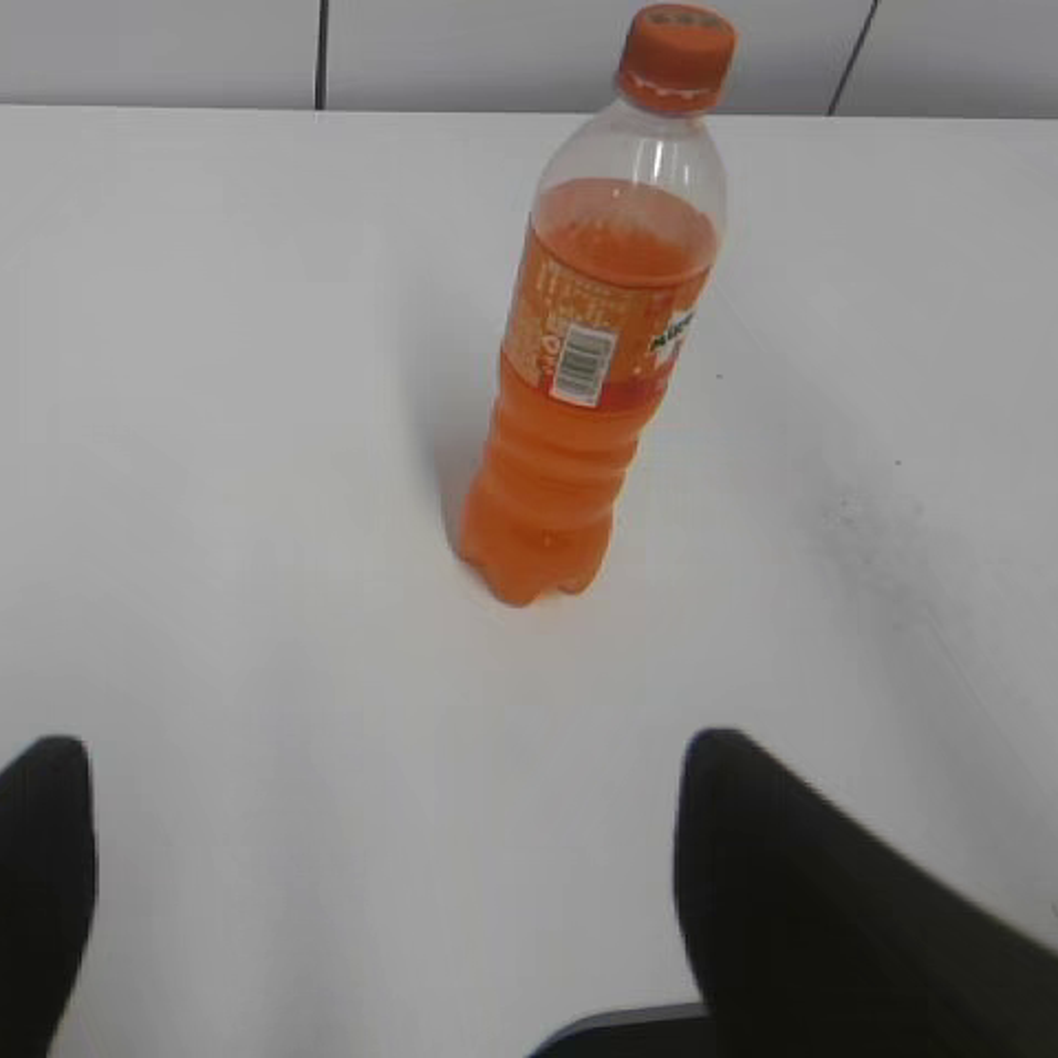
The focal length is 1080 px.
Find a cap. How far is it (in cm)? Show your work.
Location: (677, 54)
Edge pixels: (624, 44), (728, 74)
Size in the image = √((728 - 624)² + (74 - 44)²) = 108 px
Real size ≈ 2.6 cm
Distance = focal length · real size / size in the image = 1080 · 2.6 / 108 = 26.0 cm
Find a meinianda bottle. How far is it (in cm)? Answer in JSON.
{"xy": [574, 386], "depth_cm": 31.2}
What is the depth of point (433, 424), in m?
0.433
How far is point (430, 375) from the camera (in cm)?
45.4
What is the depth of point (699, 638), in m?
0.369
